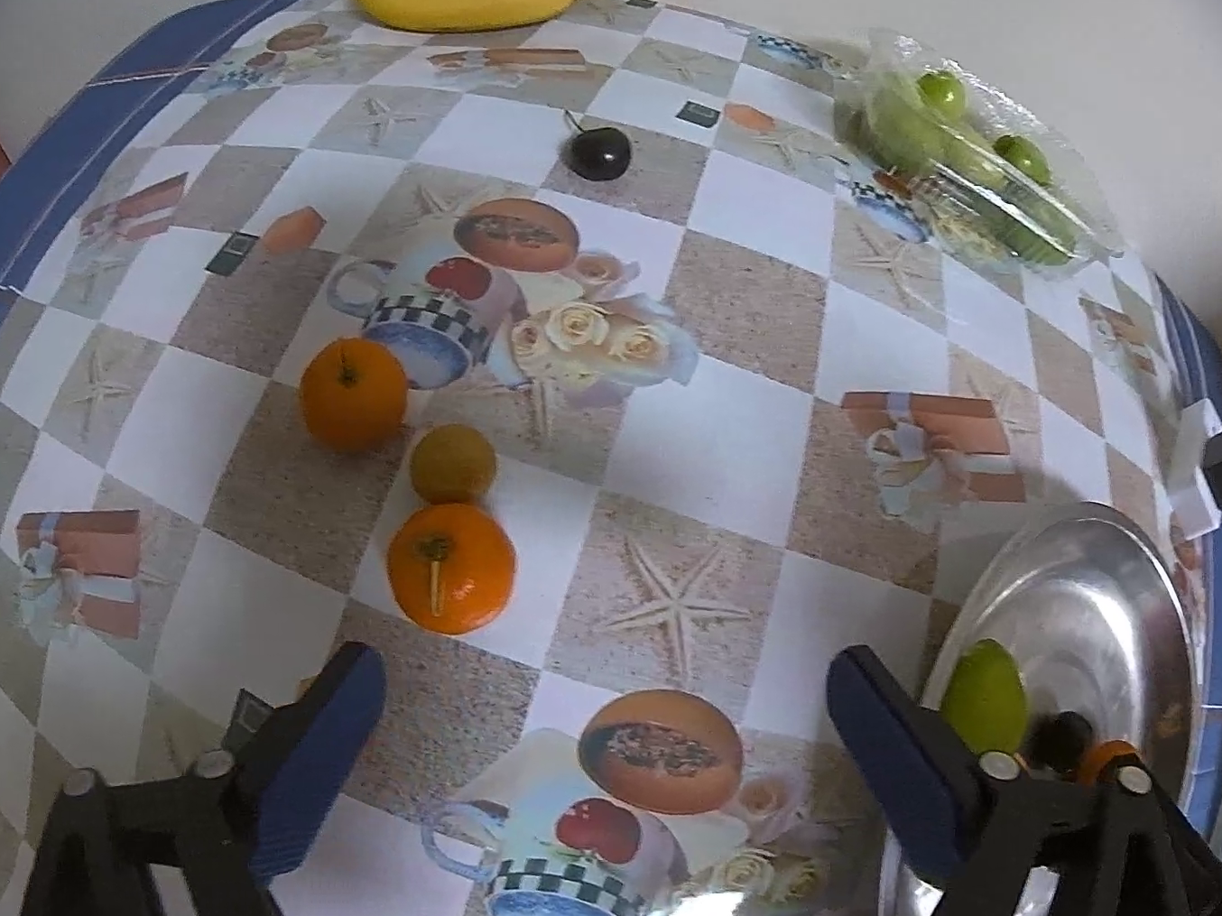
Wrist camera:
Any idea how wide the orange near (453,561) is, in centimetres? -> Approximately 3.6cm.
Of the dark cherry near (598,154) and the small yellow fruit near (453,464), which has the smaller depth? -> The small yellow fruit.
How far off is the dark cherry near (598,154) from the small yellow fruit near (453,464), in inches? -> Approximately 6.0in.
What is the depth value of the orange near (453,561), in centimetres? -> Approximately 14.1cm.
